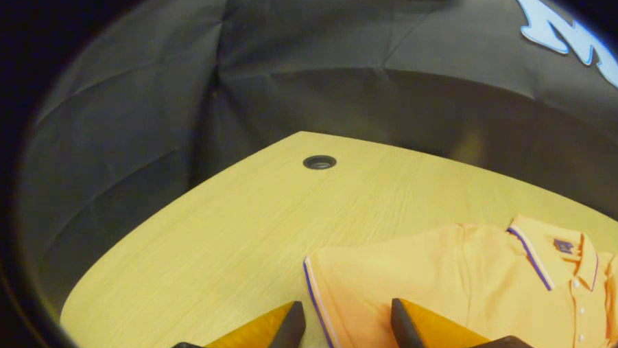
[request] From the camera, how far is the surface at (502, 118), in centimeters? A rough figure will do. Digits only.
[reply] 28
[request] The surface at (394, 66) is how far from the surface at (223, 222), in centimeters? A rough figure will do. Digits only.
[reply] 44
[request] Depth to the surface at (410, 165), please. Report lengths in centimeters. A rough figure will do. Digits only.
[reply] 35
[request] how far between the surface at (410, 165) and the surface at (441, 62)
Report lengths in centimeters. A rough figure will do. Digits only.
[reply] 25
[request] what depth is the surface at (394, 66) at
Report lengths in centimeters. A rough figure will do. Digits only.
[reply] 38
